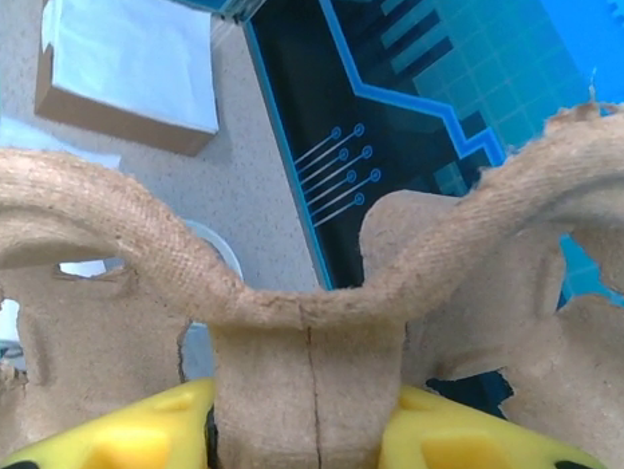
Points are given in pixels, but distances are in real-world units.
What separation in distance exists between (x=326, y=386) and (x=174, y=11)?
28.59 inches

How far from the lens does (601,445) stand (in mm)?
98

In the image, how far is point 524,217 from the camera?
64mm

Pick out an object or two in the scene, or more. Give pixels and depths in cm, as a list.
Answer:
- brown pulp cup carrier (121,219): 6.3 cm

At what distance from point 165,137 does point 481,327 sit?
587mm

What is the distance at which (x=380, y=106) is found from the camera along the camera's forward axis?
2.393 feet

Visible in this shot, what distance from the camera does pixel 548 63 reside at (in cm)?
57.7

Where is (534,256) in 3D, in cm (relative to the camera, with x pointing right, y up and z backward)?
(4.1, -0.4, -9.8)

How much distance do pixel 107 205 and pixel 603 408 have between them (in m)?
0.094

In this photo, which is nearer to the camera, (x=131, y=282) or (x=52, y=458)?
(x=52, y=458)

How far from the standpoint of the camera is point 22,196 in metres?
0.064

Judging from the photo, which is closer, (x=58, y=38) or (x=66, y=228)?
(x=66, y=228)

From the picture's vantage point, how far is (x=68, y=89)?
20.93 inches

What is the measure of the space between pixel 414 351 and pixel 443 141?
599 mm

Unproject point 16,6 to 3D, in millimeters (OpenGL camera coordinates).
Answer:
(-355, 274, -595)

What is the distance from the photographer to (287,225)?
75.9 centimetres

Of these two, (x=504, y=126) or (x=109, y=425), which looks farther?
(x=504, y=126)

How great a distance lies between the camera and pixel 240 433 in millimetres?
68
